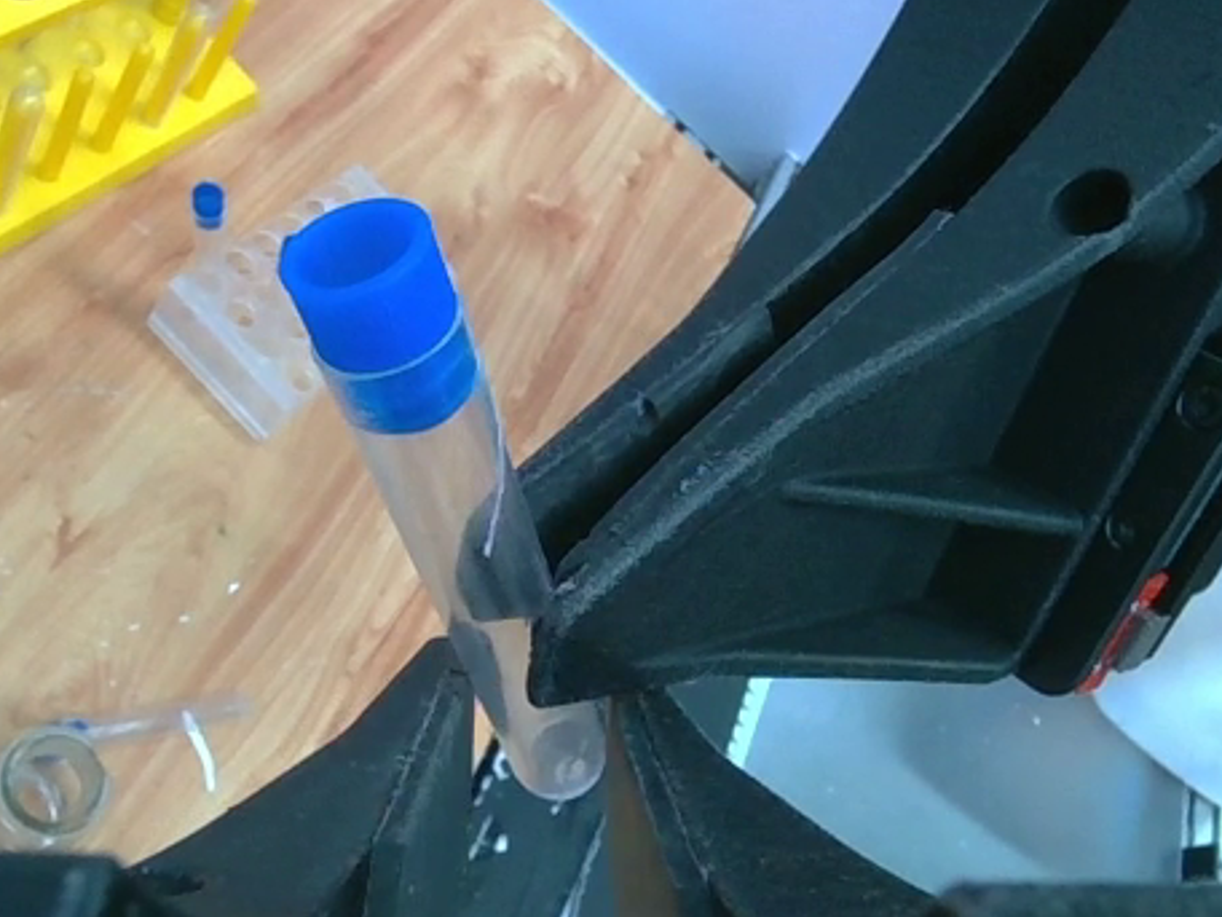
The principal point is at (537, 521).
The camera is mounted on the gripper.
Using the camera axes x right, y up, z backward, what are the x, y, z coordinates of the blue lid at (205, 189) in mm? (-133, 132, -460)
